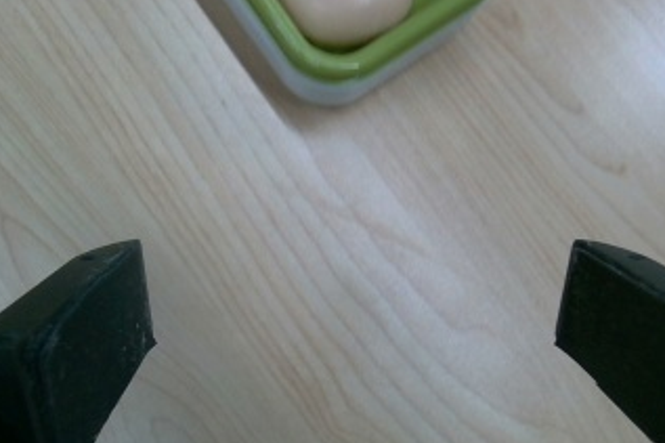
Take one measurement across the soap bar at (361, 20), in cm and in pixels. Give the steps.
Real size ~ 4.0 cm
Edge pixels: (294, 20), (401, 20)
Size in pixels = 401 - 294 = 107 px
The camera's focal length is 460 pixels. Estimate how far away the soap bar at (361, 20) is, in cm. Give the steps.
Depth = focal length * real size / size in pixels = 460 * 4.0 / 107 = 17.2 cm
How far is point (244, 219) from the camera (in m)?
0.18
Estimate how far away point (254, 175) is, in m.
0.18
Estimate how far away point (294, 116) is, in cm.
18.9
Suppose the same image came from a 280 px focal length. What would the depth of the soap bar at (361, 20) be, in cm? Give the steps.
Depth = focal length * real size / size in pixels = 280 * 4.0 / 107 = 10.5 cm
